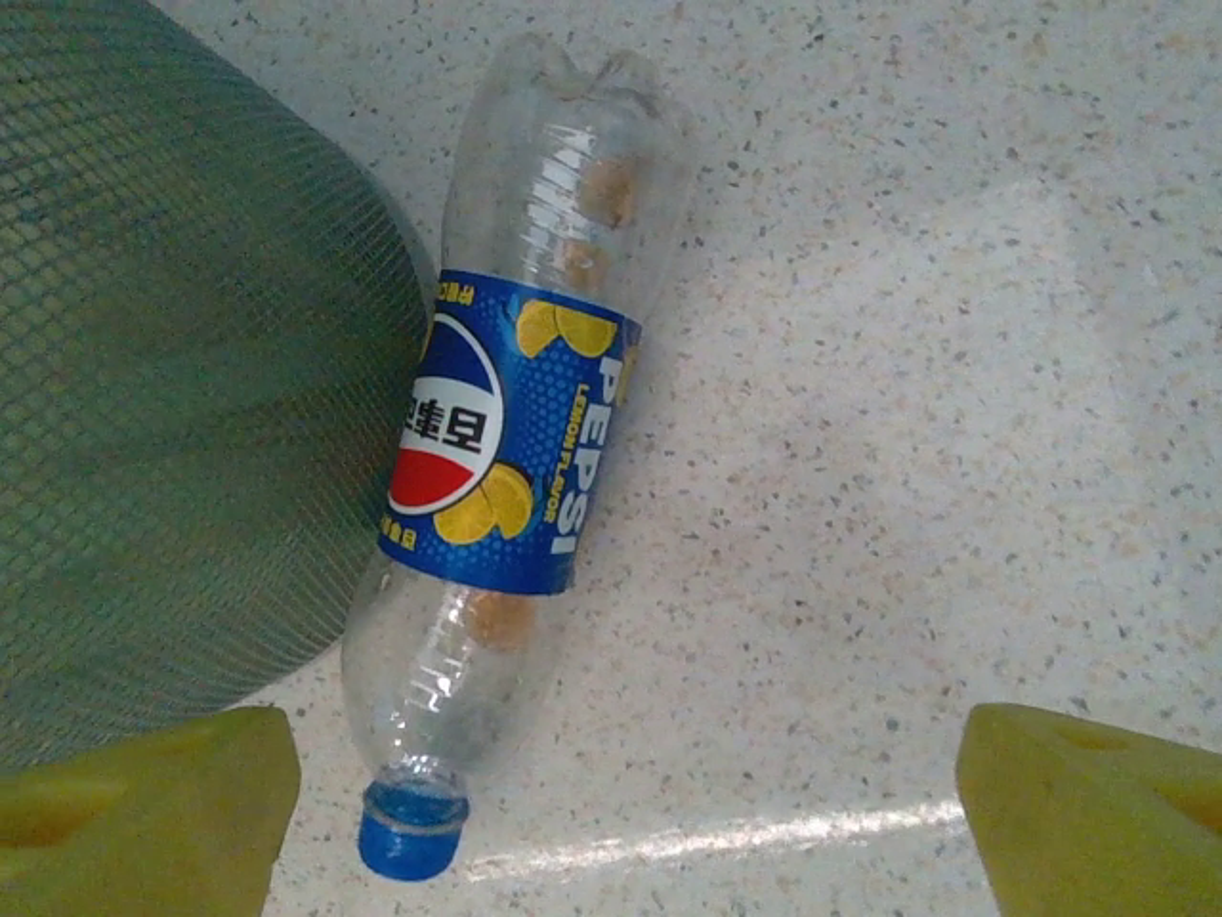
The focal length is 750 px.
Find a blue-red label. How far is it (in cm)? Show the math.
Location: (520, 390)
Opposite edges: (471, 583), (544, 291)
Size in the image = sqrt((544 - 471)^2 + (583 - 291)^2) = 301 px
True size: about 7.5 cm
Depth = focal length * true size / size in the image = 750 * 7.5 / 301 = 18.7 cm
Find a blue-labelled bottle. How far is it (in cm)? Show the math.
Location: (569, 182)
Opposite edges: (409, 876), (595, 74)
Size in the image = sqrt((595 - 409)^2 + (876 - 74)^2) = 823 px
True size: about 22.5 cm
Depth = focal length * true size / size in the image = 750 * 22.5 / 823 = 20.5 cm
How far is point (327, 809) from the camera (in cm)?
27.0
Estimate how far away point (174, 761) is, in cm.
7.5
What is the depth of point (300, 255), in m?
0.175
